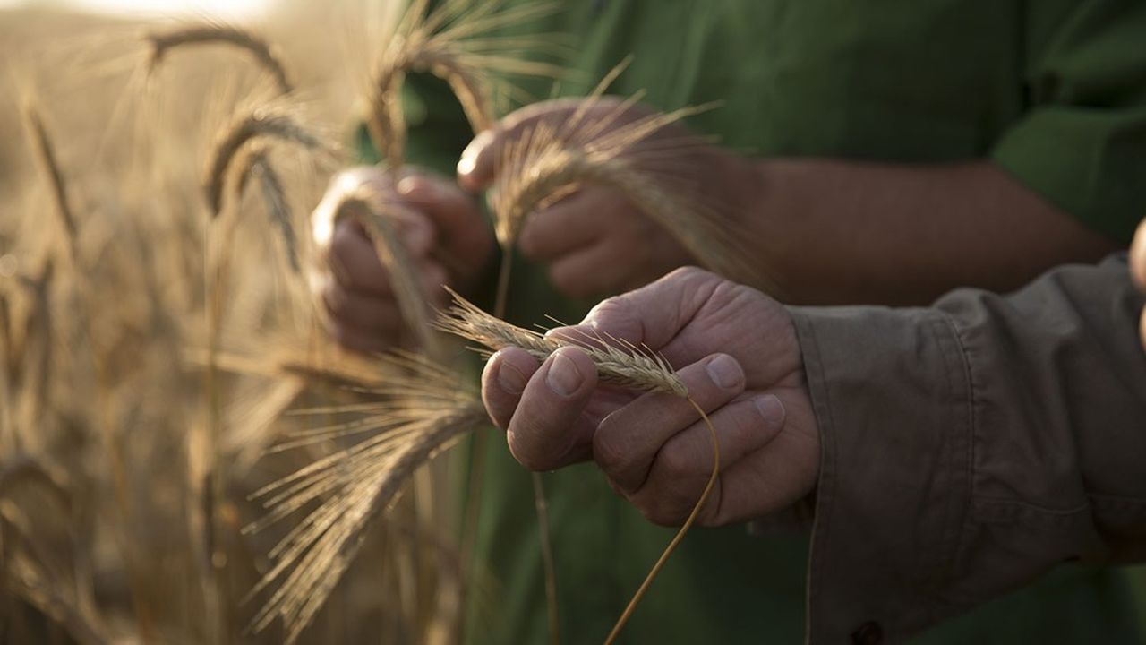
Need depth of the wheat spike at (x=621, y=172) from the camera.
Around 0.622 m
